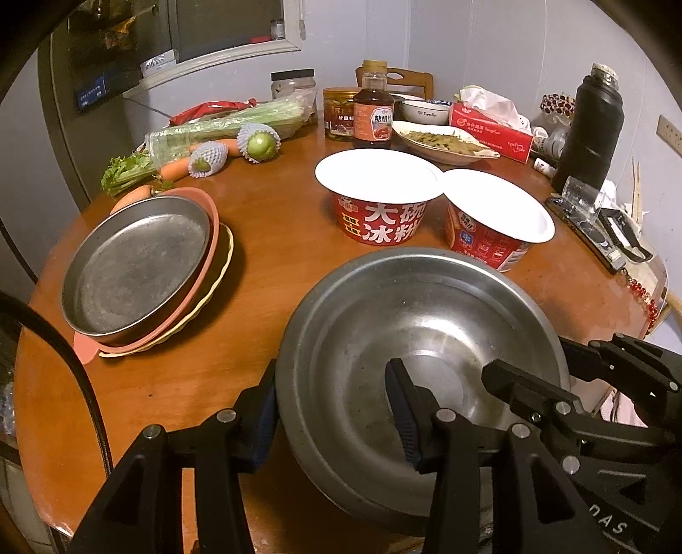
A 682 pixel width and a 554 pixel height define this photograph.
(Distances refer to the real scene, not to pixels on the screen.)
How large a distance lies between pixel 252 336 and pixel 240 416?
0.302 feet

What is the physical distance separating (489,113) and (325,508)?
0.63 meters

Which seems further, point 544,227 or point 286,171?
point 286,171

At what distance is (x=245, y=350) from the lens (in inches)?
6.14

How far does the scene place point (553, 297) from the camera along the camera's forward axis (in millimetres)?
179

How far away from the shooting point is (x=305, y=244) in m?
0.22

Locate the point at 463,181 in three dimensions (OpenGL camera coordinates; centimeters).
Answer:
(11.5, 10.7, -20.3)

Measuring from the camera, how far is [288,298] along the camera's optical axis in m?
0.18

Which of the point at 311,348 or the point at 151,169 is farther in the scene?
the point at 151,169

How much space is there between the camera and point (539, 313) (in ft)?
0.39

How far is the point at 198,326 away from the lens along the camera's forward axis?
0.545 feet

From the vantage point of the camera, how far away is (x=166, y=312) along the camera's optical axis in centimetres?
12.6

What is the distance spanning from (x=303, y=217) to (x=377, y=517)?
9.41 inches

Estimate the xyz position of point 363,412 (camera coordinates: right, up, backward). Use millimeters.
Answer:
(13, -60, -128)

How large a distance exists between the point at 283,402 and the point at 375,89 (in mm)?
400

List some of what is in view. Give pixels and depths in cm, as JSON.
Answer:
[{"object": "wooden table", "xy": [273, 256], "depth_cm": 20.9}]

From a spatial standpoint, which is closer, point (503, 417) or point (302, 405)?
point (302, 405)

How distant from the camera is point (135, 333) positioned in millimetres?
117
